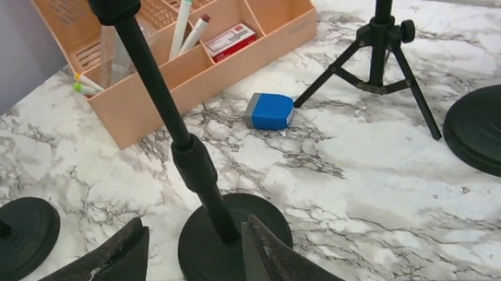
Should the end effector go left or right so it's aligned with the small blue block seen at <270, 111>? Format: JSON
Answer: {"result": "right"}
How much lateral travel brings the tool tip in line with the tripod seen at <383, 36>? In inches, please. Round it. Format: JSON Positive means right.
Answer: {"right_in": 7}
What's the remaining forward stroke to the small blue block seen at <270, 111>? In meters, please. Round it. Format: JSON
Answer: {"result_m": 0.25}
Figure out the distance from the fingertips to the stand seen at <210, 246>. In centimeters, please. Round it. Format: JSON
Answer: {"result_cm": 20}
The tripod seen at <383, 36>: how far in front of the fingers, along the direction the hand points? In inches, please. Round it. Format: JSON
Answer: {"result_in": 10}
